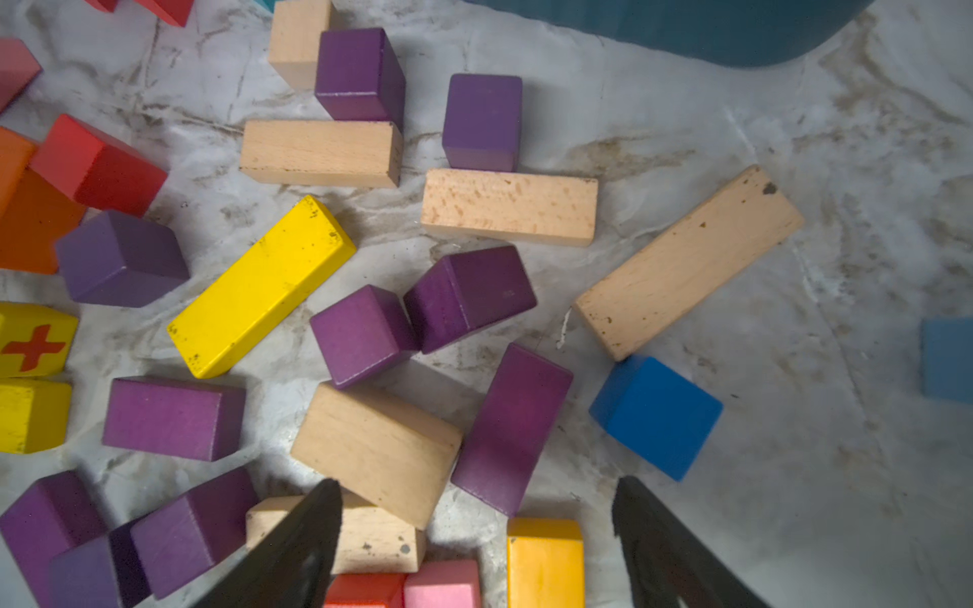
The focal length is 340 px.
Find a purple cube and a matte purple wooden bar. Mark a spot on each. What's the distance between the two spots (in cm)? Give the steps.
Purple cube: pixel (484, 104), depth ≈ 13.4 cm
Matte purple wooden bar: pixel (190, 535), depth ≈ 13.3 cm
Difference in the image plane ≈ 19.5 cm
Depth difference = 13.4 - 13.3 = 0.1 cm
Straight-line distance = sqrt(difference in the image plane^2 + depth difference^2) = sqrt(19.5^2 + 0.1^2) = 19.5 cm
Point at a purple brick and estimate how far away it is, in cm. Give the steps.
Position in the image: (504, 442)
Opposite edges: (477, 415), (544, 444)
Size in the image = sqrt((544 - 477)^2 + (444 - 415)^2) = 73 px
Real size ≈ 2.8 cm
Depth = focal length * real size / size in the image = 340 * 2.8 / 73 = 13.0 cm
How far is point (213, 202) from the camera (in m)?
0.180
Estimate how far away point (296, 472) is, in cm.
16.1
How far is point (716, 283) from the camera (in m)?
0.132
